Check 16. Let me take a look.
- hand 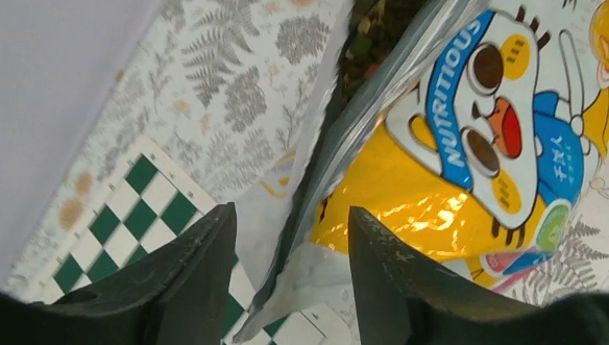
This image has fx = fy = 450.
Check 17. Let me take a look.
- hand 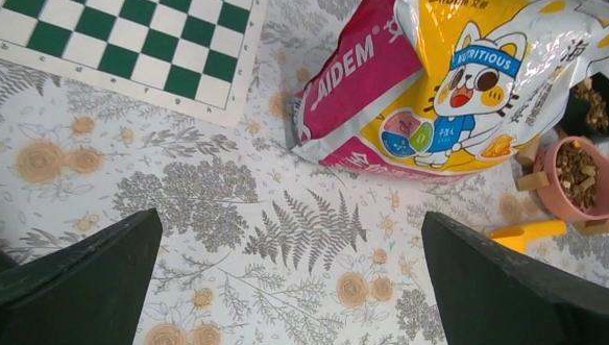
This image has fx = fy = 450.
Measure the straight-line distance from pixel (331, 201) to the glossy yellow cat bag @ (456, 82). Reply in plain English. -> A straight line from pixel (331, 201) to the glossy yellow cat bag @ (456, 82) would be 21.3 centimeters long.
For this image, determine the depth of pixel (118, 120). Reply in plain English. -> From where the picture was taken, pixel (118, 120) is about 48.2 centimeters away.
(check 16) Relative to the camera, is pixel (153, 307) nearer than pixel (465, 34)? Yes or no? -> Yes
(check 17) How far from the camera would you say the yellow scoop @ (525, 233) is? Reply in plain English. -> The camera sees the yellow scoop @ (525, 233) at a depth of 58.3 centimeters.
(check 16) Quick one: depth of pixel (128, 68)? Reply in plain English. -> In camera coordinates, pixel (128, 68) has a depth of 56.6 centimeters.
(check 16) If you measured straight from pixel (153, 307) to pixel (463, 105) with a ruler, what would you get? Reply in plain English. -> The Euclidean distance from pixel (153, 307) to pixel (463, 105) measures 18.3 centimeters.
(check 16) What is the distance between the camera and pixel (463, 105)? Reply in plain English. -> In camera coordinates, pixel (463, 105) has a depth of 21.4 centimeters.
